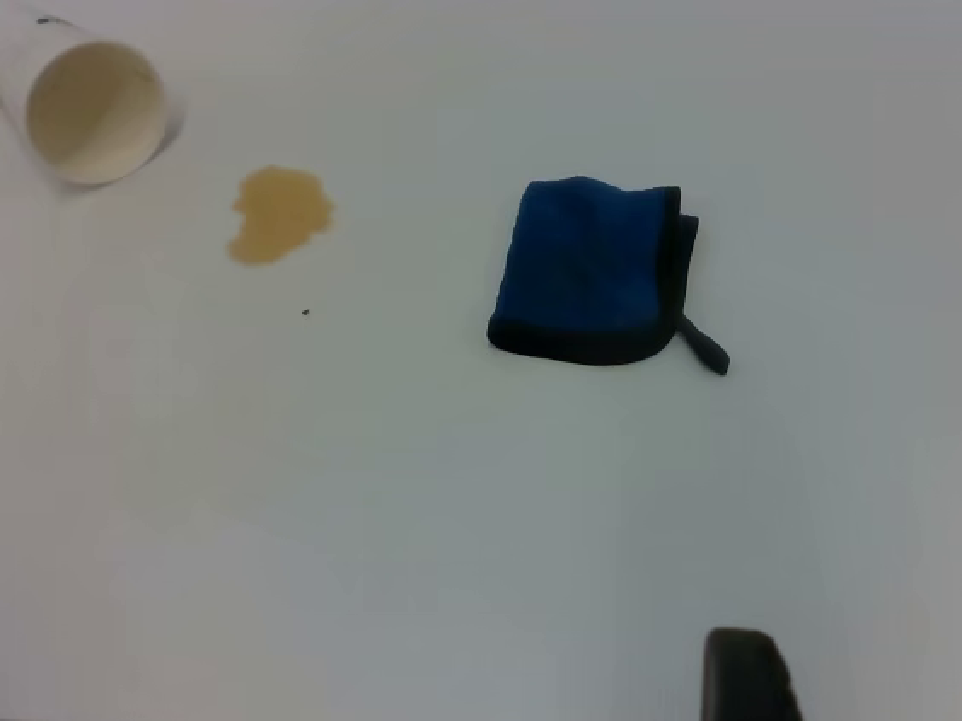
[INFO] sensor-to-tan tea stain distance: 64 cm
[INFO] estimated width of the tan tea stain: 6 cm
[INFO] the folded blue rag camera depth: 58 cm
